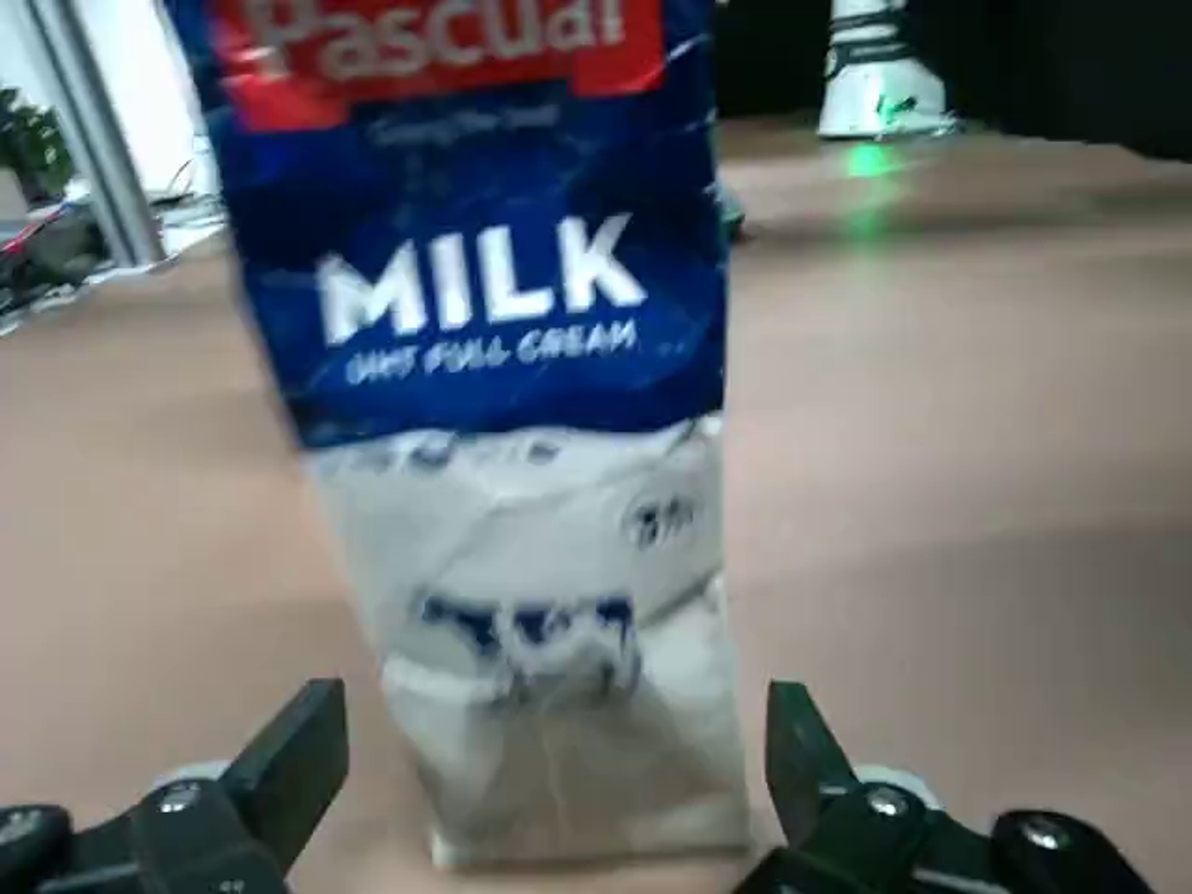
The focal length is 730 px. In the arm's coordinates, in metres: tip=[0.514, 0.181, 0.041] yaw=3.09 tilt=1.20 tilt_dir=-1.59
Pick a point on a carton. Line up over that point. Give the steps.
Carton: at (501, 429)
Spot straight below the gripper: (561, 691)
Offset right in the image ≈ -0.001 m
Offset up in the image ≈ -0.003 m
Image right, in the arm's axes = (cos(yaw), sin(yaw)) = (cos(3.09), sin(3.09)) = (-0.999, 0.052)
Image up, in the arm's axes = (-sin(yaw), cos(yaw)) = (-0.052, -0.999)
Move = offset right × image right + offset up × image up = -0.001 × (-0.999, 0.052) + (-0.003) × (-0.052, -0.999) = (0.001, 0.003) m
Goal = tip + move = (0.514, 0.181) + (0.001, 0.003) = (0.515, 0.184) m
Length of the move = √(0.001² + 0.003²) = 0.003 m
Lined up already (within 0.02 m)? 0.003 < 0.02, so yes
